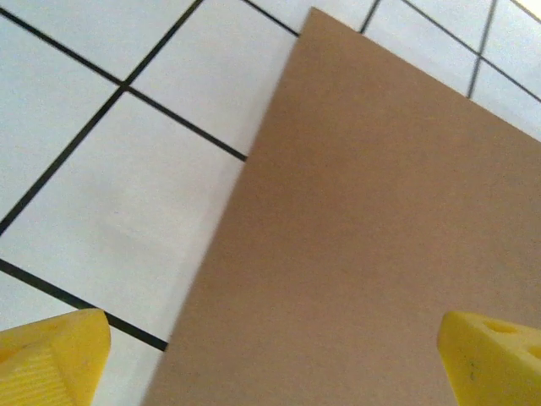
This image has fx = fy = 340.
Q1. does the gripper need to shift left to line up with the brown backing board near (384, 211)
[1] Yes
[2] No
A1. 2

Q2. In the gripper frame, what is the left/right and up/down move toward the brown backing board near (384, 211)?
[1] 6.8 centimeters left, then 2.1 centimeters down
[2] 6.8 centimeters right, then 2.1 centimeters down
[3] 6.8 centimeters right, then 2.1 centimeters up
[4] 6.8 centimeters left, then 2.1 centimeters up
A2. 2

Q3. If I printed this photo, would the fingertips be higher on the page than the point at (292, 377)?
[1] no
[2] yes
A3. 2

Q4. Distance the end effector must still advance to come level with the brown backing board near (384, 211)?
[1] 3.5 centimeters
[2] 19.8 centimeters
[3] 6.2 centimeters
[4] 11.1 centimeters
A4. 4

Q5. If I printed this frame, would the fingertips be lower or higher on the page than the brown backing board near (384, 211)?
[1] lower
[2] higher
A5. 1

